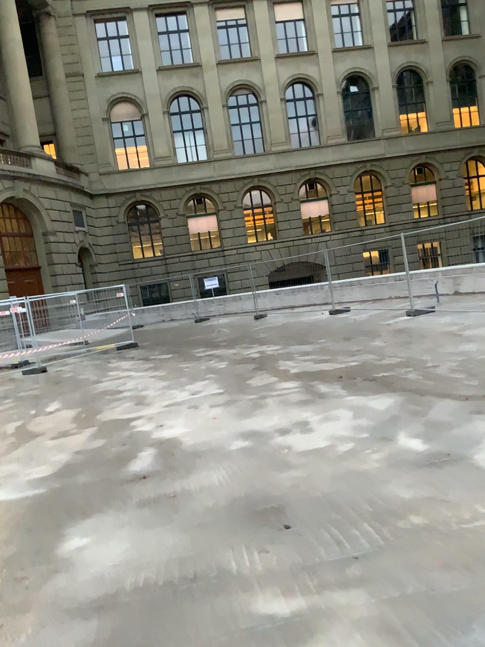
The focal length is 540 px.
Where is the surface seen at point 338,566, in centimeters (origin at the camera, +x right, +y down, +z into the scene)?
(47, 121, 259)

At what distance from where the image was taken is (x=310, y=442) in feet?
14.8

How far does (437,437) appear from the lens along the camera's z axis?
415cm

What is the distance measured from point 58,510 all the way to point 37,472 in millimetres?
986

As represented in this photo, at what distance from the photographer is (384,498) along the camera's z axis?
327cm

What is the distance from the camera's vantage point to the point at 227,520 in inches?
130

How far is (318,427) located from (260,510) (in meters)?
1.64

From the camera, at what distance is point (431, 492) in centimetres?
323

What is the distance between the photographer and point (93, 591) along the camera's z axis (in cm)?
269

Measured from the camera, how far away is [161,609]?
2.45m

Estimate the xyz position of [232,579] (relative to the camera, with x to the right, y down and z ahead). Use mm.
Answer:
(-44, 1282, 2619)

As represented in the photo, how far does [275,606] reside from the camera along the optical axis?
234 cm

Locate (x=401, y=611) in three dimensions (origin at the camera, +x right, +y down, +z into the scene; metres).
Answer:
(0.65, 1.20, 2.18)

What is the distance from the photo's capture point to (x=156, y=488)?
4.01 meters
